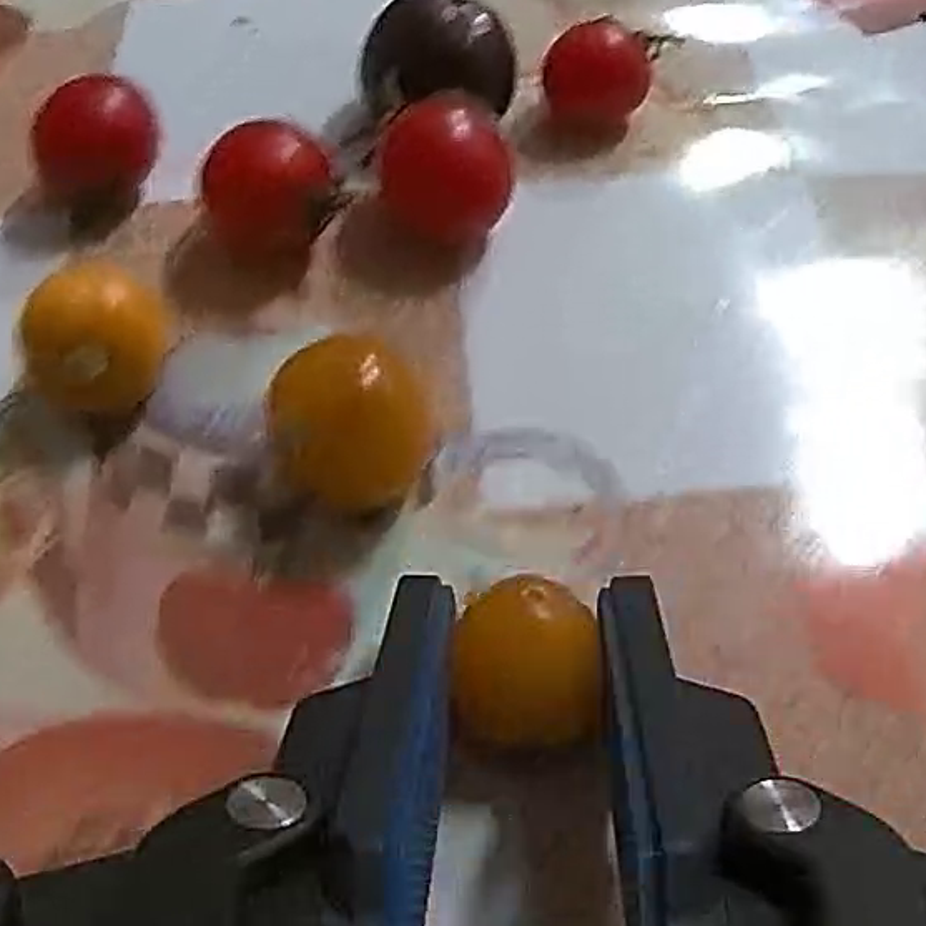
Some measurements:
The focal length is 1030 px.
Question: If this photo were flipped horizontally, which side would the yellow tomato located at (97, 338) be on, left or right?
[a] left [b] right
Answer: [b]

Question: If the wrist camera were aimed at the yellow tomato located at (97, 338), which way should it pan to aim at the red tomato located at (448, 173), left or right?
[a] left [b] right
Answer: [b]

